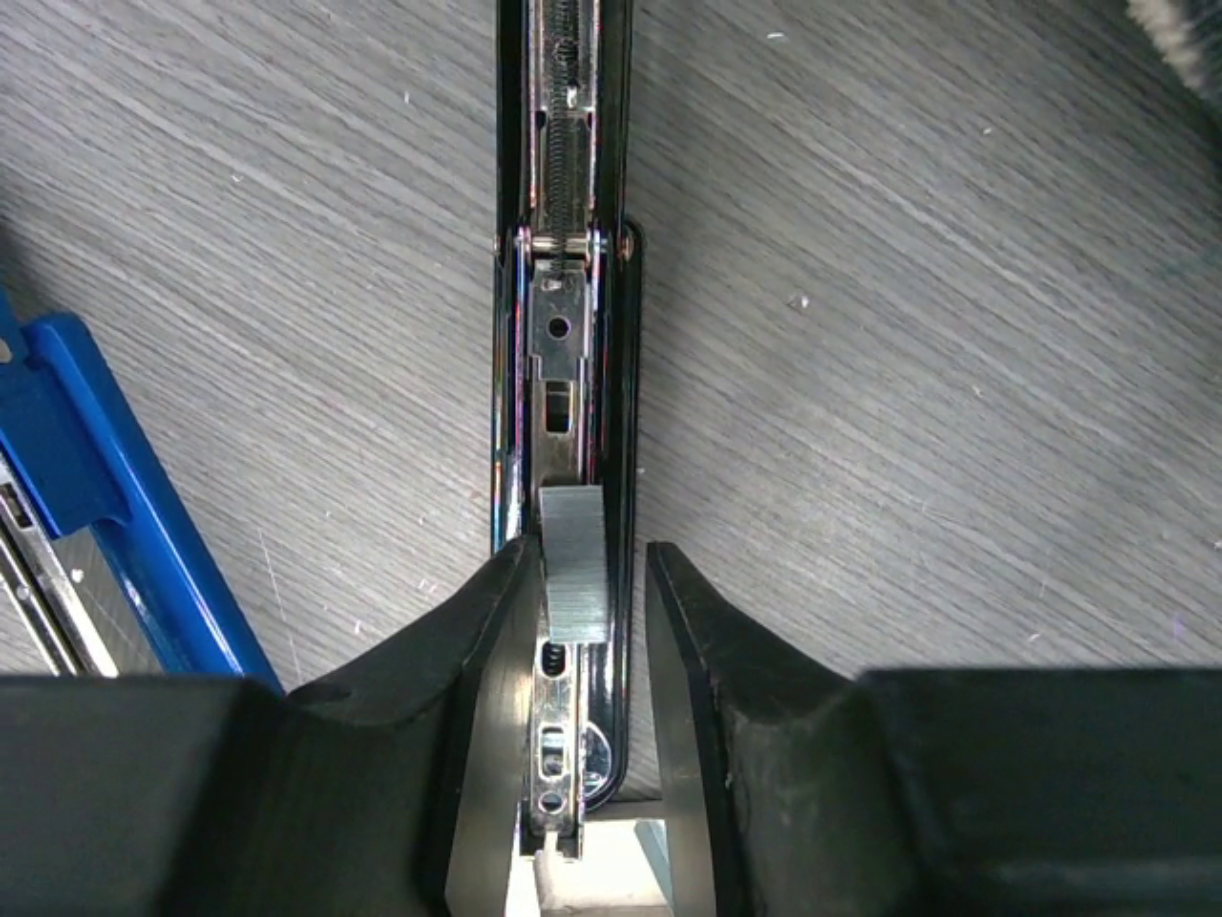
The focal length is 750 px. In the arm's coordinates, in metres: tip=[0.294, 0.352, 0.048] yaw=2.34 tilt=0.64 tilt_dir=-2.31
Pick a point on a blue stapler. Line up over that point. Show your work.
Blue stapler: at (79, 463)
Spot straight below the gripper: (590, 553)
Gap right in the image ~ -0.118 m
Gap up in the image ~ 0.014 m
Image right, in the arm's axes = (cos(yaw), sin(yaw)) = (cos(2.34), sin(2.34)) = (-0.696, 0.718)
Image up, in the arm's axes = (-sin(yaw), cos(yaw)) = (-0.718, -0.696)
Move = gap right * image right + gap up * image up = -0.118 * (-0.696, 0.718) + 0.014 * (-0.718, -0.696) = (0.072, -0.094) m
Goal = tip + move = (0.294, 0.352) + (0.072, -0.094) = (0.366, 0.258) m
Length of the move = sqrt(0.072**2 + (-0.094)**2) = 0.118 m
Lined up to begin with (within 0.02 m)? 0.118 >= 0.02, so no
